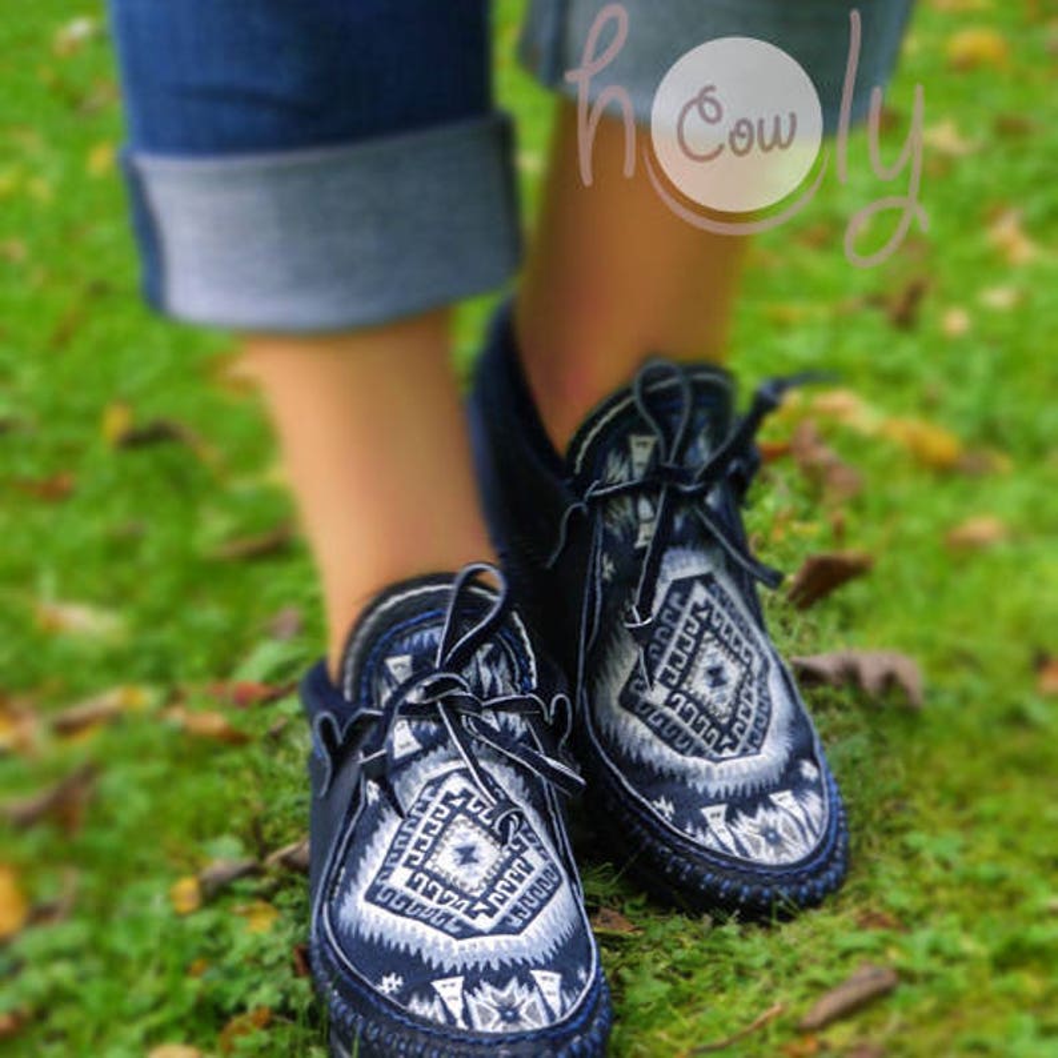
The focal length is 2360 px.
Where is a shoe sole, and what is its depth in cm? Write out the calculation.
Pixel: (708, 872)
Edges: (601, 837), (838, 888)
Size in the image = √((838 - 601)² + (888 - 837)²) = 242 px
Physical size ≈ 10.3 cm
Distance from the camera = focal length · physical size / size in the image = 2360 · 10.3 / 242 = 100.4 cm
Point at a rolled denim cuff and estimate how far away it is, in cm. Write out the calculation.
Pixel: (328, 228)
Edges: (141, 249), (515, 209)
Size in the image = √((515 - 141)² + (249 - 209)²) = 376 px
Physical size ≈ 13.9 cm
Distance from the camera = focal length · physical size / size in the image = 2360 · 13.9 / 376 = 87.2 cm
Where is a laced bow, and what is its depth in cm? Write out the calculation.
Pixel: (681, 483)
Edges: (593, 637), (772, 379)
Size in the image = √((772 - 593)² + (637 - 379)²) = 314 px
Physical size ≈ 13.7 cm
Distance from the camera = focal length · physical size / size in the image = 2360 · 13.7 / 314 = 103.0 cm
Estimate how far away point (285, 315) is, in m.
0.870
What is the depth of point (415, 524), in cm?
95.0
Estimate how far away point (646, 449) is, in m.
1.023
